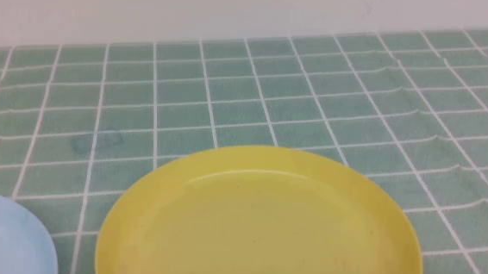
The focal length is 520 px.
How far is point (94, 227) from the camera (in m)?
0.339
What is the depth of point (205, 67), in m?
0.489
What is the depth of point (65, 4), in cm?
49.2
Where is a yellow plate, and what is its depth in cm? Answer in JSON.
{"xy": [259, 263], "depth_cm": 31.8}
